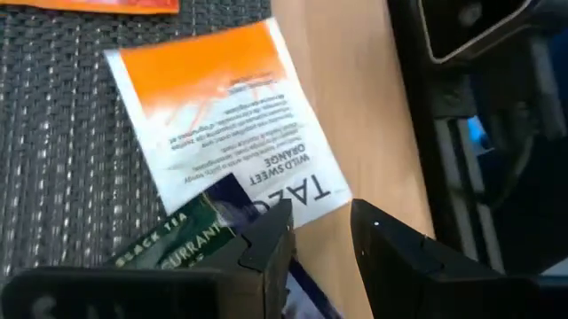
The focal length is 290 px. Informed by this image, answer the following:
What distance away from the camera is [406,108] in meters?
0.152

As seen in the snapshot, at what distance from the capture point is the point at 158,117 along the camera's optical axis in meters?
0.113

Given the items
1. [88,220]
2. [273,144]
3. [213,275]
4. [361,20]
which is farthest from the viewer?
[361,20]

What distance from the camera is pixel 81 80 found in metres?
0.111

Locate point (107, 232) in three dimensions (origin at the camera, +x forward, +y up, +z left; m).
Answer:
(0.102, -0.025, 0.064)

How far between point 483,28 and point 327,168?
0.084 m

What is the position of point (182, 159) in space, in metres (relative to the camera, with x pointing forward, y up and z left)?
(0.112, 0.002, 0.040)

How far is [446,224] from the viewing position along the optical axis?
0.139 meters

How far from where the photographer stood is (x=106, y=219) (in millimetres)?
103

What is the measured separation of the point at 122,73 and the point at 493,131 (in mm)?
160

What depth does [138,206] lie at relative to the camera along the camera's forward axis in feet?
0.350

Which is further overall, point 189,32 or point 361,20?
point 361,20

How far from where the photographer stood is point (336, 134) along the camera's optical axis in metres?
0.138

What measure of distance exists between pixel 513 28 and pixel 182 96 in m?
0.130

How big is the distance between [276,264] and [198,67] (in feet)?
0.296

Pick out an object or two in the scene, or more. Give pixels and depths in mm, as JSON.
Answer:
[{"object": "white-and-orange tea sachet", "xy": [229, 124], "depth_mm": 121}, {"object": "dark sachet", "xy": [182, 235], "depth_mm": 106}]

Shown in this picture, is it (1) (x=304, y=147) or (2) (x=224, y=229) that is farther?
(1) (x=304, y=147)

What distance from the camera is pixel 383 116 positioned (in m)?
0.148
